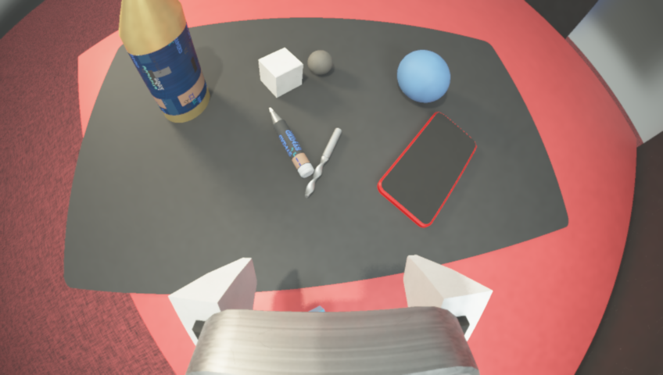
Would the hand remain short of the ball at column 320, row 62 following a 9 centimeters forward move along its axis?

yes

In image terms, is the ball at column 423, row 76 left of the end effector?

no

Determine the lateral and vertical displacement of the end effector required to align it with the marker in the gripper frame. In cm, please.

left: 3.6 centimeters, then up: 2.5 centimeters

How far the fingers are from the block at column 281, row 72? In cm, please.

22.1 centimeters

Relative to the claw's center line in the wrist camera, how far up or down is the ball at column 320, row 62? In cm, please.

up: 11.0 centimeters

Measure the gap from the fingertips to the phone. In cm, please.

19.3 centimeters

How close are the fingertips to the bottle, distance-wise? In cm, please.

21.8 centimeters

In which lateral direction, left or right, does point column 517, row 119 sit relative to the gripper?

right

